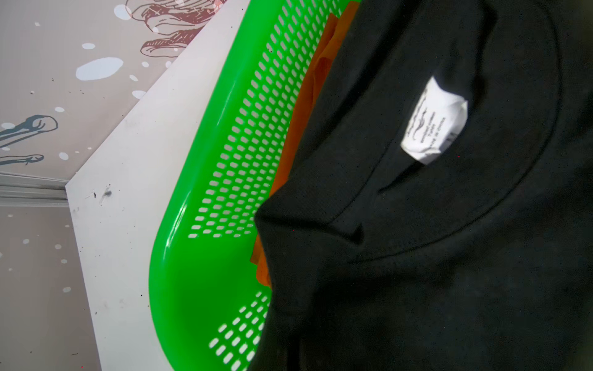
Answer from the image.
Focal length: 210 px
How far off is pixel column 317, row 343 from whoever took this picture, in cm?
About 6.5 centimeters from the camera.

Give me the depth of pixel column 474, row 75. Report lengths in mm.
95 millimeters, roughly.

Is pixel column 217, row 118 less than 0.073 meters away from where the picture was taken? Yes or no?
No

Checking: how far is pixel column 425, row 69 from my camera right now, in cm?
That's 8.7 centimeters.

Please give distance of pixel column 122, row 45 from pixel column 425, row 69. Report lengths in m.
My estimate is 0.407 meters.

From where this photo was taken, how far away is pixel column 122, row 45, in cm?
Roughly 30.8 centimeters from the viewpoint.

